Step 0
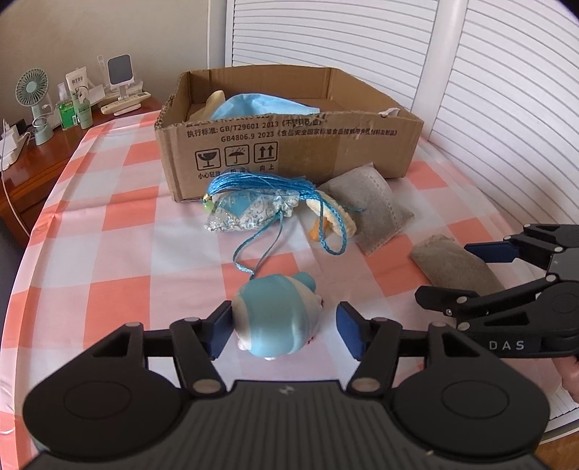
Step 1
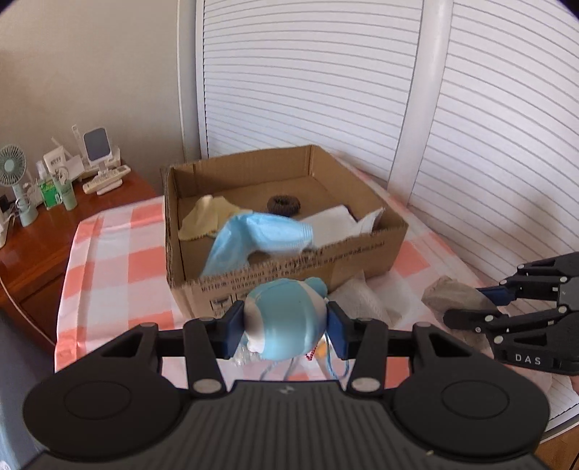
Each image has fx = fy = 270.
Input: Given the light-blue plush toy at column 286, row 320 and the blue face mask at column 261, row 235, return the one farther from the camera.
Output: The blue face mask
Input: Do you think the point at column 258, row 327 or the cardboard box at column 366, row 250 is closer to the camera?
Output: The point at column 258, row 327
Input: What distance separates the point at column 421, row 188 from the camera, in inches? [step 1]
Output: 17.6 in
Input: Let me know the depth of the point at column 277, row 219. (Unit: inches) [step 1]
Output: 11.5 in
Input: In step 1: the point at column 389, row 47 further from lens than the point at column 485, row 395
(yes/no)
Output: Yes
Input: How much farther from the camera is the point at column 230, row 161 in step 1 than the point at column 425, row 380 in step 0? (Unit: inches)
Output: 13.9 in
